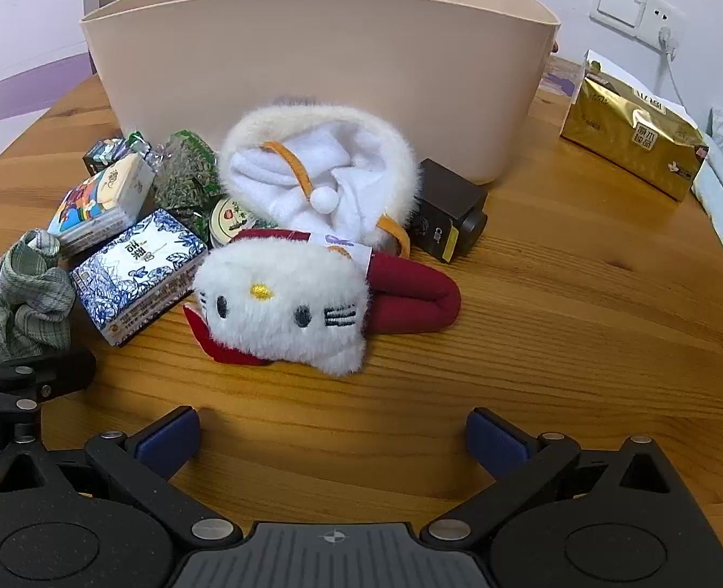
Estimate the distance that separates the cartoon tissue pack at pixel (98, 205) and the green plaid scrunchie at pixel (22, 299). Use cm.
The distance separating the cartoon tissue pack at pixel (98, 205) and the green plaid scrunchie at pixel (22, 299) is roughly 6.5 cm.
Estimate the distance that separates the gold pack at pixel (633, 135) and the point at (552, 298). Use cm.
The distance separating the gold pack at pixel (633, 135) and the point at (552, 298) is roughly 20.3 cm.
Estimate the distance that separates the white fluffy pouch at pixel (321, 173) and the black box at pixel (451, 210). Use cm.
The distance separating the white fluffy pouch at pixel (321, 173) and the black box at pixel (451, 210) is roughly 6.2 cm.
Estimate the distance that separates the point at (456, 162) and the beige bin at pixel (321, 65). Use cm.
The distance separating the point at (456, 162) and the beige bin at pixel (321, 65) is roughly 9.4 cm.
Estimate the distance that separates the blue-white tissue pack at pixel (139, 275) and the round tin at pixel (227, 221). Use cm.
The distance separating the blue-white tissue pack at pixel (139, 275) and the round tin at pixel (227, 221) is roughly 5.1 cm.
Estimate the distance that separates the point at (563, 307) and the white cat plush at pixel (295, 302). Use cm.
The distance separating the point at (563, 307) and the white cat plush at pixel (295, 302) is roughly 14.3 cm.
